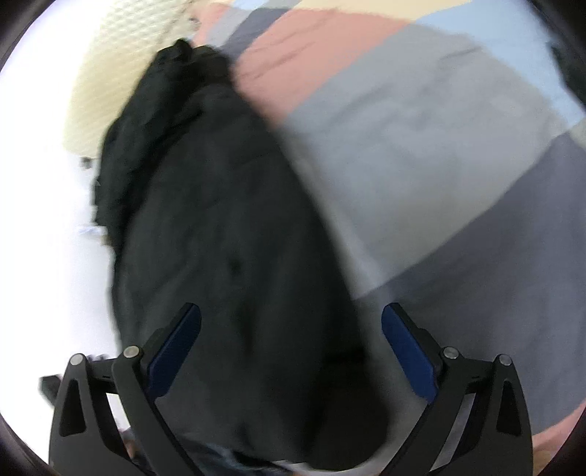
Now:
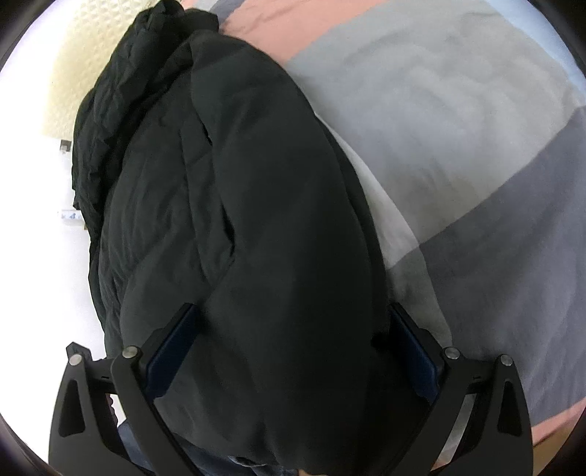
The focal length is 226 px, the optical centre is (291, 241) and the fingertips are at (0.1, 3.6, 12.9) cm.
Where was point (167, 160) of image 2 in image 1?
[187, 200]
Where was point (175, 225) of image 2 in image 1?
[194, 258]
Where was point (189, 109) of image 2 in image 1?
[204, 160]
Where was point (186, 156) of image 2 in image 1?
[202, 200]
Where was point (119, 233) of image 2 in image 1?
[142, 258]
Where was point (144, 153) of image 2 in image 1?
[167, 191]
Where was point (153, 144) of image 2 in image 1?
[175, 184]
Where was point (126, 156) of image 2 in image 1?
[150, 189]
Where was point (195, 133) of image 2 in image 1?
[210, 181]
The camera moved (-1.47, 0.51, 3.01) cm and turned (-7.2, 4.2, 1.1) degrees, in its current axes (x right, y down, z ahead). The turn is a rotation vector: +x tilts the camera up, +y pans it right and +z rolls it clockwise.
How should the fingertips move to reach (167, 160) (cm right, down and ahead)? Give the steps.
Same point in image 1: (187, 200)
Lens distortion: too large to triangulate
Depth by eye ≈ 15.4 cm
Right of the camera ≈ -10.0 cm
Down from the camera ≈ -6.5 cm
From the fingertips = (right, down, depth) − fingertips = (-10.0, -6.5, 15.4) − (0.1, 3.6, 12.9) = (-10.1, -10.1, 2.5) cm
Is that point where the fingertips would close? no
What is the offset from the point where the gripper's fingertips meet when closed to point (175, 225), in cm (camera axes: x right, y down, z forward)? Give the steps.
Same point in image 1: (194, 258)
Lens distortion: too large to triangulate
Depth by eye ≈ 13.6 cm
Right of the camera ≈ -7.7 cm
Down from the camera ≈ -1.1 cm
From the fingertips = (right, down, depth) − fingertips = (-7.7, -1.1, 13.6) − (0.1, 3.6, 12.9) = (-7.8, -4.7, 0.7) cm
Is that point where the fingertips would close? no
